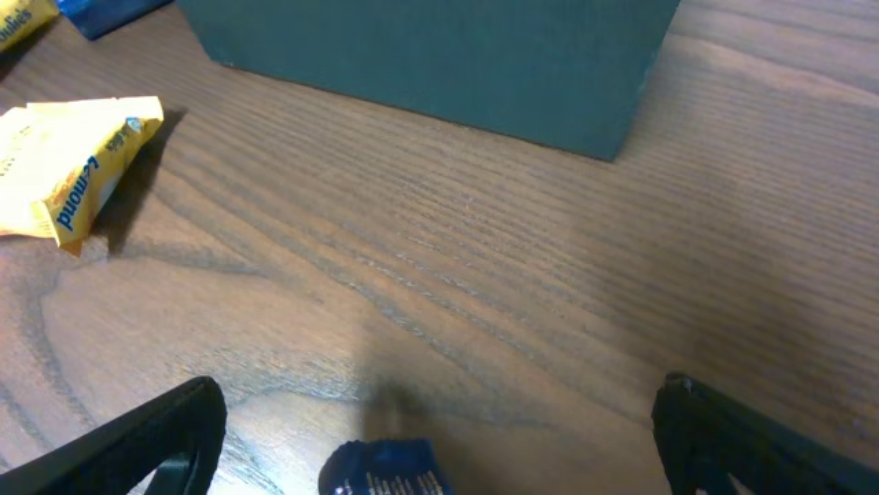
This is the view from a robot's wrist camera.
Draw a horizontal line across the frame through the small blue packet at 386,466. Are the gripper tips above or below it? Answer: Above
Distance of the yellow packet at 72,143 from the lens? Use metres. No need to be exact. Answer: About 0.18 m
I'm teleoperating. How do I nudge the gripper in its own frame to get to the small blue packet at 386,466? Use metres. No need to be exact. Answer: Left: 0.01 m, down: 0.03 m, forward: 0.01 m
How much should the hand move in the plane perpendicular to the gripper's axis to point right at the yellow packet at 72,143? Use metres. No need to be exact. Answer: Left: 0.14 m, up: 0.04 m
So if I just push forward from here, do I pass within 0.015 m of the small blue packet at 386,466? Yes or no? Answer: No
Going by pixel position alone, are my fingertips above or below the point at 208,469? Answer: Above
